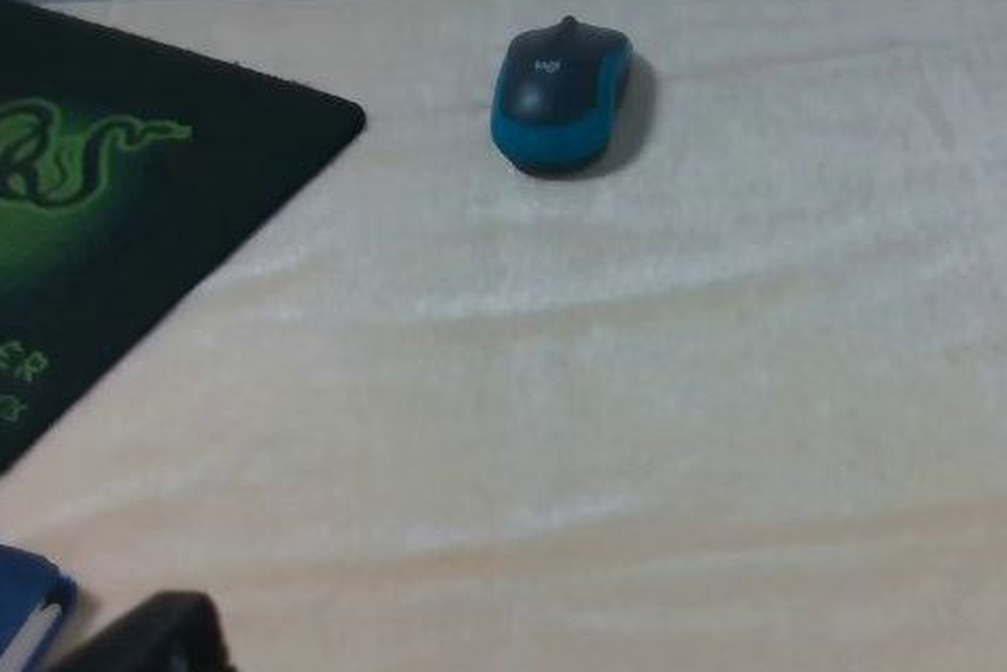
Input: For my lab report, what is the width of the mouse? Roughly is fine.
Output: The estimated width of the mouse is 5 centimetres.
